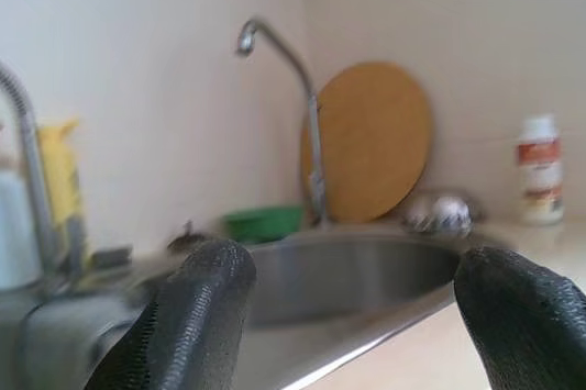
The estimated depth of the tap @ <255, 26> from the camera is 68.5 cm.
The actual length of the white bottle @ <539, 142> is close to 13.4 cm.
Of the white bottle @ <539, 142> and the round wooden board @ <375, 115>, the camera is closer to the white bottle.
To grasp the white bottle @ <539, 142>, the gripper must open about 5.1 cm.
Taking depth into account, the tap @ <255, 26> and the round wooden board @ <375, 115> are 24.5 cm apart.
